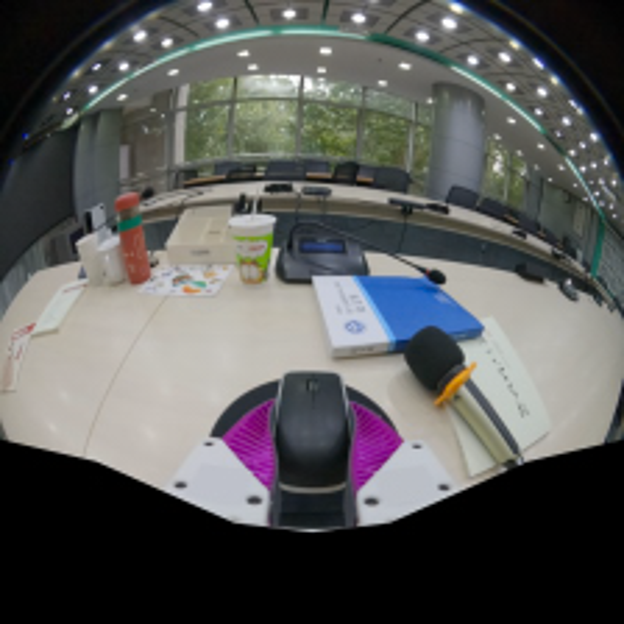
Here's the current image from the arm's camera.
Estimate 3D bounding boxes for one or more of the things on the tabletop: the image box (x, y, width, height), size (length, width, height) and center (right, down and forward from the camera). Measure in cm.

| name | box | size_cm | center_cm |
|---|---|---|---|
| black conference microphone | [404, 326, 120, 142] | [25.6, 5.5, 7.3] | [20.2, 12.0, 22.6] |

